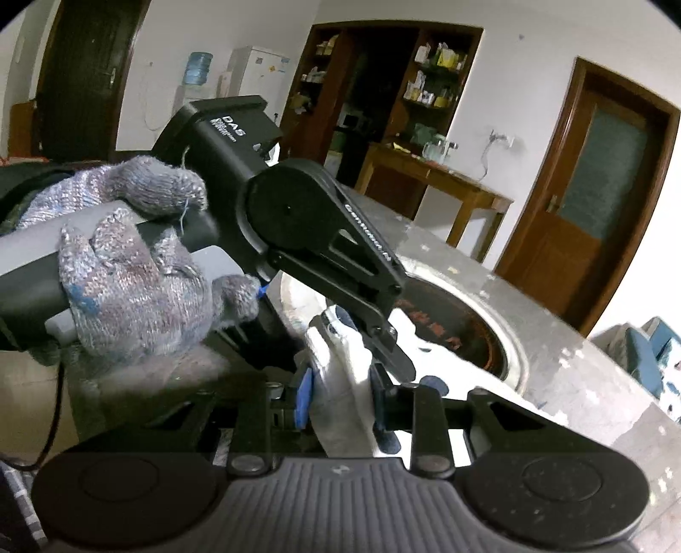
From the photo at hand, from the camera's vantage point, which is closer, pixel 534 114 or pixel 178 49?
pixel 534 114

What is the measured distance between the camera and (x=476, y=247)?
7.190ft

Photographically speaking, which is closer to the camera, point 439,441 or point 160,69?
point 439,441

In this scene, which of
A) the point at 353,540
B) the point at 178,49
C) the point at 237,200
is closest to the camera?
the point at 353,540

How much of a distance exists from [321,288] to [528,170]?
7.411ft

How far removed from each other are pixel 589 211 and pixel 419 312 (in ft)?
7.255

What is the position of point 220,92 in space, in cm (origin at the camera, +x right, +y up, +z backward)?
(-133.2, 228.0, -282.2)

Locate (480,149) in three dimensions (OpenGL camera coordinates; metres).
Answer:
(1.046, 1.083, -1.997)

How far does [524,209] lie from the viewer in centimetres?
187.5

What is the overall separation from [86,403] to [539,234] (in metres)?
2.521

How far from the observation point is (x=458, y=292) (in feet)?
1.557

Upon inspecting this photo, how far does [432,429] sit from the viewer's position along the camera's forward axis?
68 mm

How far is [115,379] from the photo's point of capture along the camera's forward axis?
0.175 metres

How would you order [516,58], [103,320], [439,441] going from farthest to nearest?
1. [516,58]
2. [103,320]
3. [439,441]

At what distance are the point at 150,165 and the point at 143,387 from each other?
15.0 centimetres

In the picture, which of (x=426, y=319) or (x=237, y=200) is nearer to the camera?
(x=237, y=200)

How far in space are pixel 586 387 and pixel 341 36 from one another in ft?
12.832

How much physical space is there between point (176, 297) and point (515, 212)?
90.96 inches

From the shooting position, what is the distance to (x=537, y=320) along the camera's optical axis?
1.592 feet

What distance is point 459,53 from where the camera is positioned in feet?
6.382

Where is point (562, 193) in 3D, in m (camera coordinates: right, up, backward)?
(1.625, 0.745, -1.796)

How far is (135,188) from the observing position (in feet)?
0.340

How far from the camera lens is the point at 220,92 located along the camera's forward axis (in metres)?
2.828
